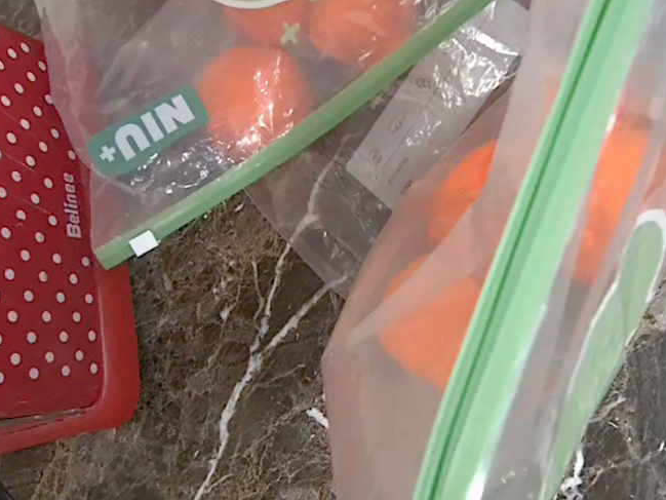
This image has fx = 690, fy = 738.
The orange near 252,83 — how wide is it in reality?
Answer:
5.8 cm.
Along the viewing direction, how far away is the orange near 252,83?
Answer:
38.8 cm.
